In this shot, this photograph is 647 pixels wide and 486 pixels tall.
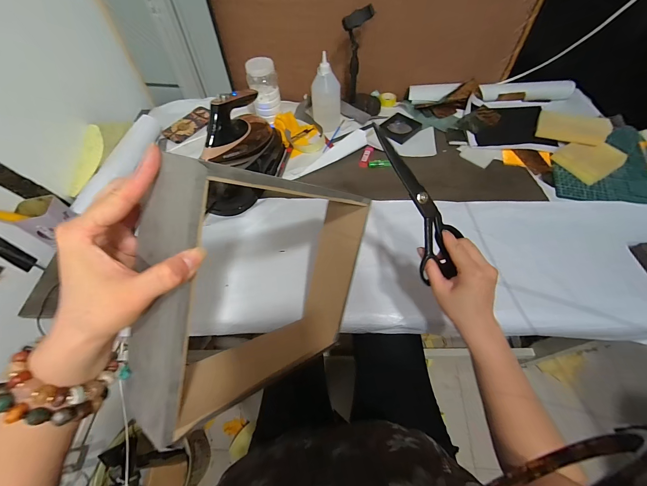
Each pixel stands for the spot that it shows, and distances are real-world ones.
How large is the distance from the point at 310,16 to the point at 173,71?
432mm

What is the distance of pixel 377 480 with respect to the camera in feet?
0.817

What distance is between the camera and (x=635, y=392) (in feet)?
3.201

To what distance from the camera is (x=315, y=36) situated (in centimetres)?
82.3

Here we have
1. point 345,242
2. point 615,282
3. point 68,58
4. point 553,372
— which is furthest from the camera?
point 553,372

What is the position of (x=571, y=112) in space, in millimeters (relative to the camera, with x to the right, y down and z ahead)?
(755, -395, 870)

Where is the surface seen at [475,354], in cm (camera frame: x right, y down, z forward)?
(20.1, 14.8, 37.9)

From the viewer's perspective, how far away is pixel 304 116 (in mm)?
872

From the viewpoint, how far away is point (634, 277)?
575 mm

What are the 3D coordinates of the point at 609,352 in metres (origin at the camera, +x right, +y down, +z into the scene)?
(0.953, 0.365, 0.953)

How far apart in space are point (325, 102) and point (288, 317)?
1.878 feet

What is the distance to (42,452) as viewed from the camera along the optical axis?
0.857 feet

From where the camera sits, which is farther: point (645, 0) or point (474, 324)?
point (645, 0)

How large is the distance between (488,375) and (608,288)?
51.5 cm

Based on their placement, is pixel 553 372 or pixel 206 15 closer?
pixel 206 15

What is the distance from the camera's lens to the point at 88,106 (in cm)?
73.7

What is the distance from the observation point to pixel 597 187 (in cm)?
66.9

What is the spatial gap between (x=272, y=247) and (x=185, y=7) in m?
0.667

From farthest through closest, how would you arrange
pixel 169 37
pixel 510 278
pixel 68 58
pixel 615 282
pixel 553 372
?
pixel 553 372
pixel 510 278
pixel 169 37
pixel 68 58
pixel 615 282

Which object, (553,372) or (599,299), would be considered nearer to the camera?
(599,299)

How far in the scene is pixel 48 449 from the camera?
0.265 m

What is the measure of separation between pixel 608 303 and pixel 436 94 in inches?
27.14

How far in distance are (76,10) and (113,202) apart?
0.857m
